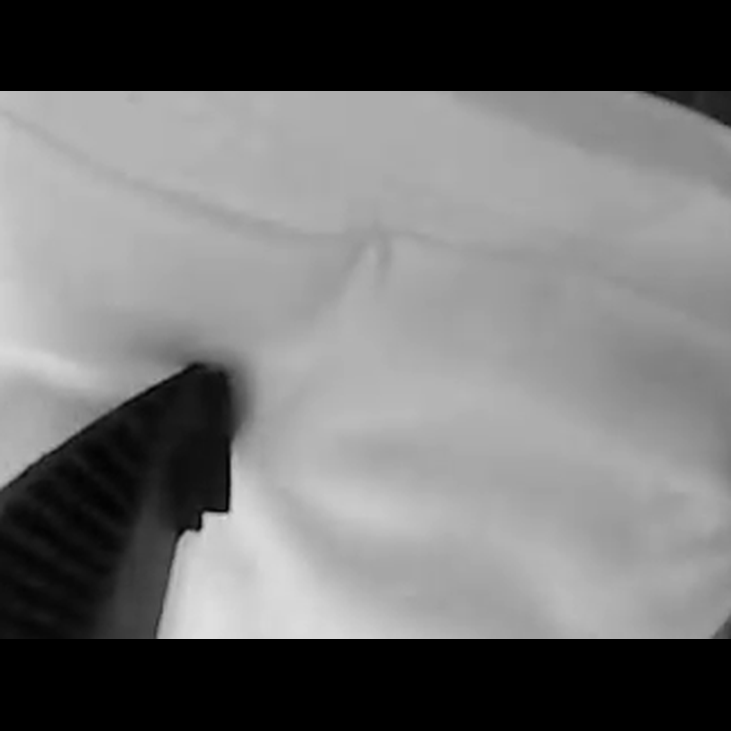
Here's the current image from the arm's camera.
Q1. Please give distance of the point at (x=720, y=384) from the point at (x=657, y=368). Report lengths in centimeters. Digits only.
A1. 0.7

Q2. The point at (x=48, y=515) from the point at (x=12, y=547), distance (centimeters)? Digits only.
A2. 0.6

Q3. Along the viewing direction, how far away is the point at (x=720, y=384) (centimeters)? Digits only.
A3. 11.7

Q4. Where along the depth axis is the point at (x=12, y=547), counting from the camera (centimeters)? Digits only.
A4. 9.9

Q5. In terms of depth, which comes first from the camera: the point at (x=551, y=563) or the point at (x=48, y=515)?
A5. point at (x=48, y=515)

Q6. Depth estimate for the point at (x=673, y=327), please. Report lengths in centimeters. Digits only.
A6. 11.6

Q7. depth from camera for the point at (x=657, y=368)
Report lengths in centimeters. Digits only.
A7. 11.8

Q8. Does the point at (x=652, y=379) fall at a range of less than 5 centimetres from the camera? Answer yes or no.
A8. No

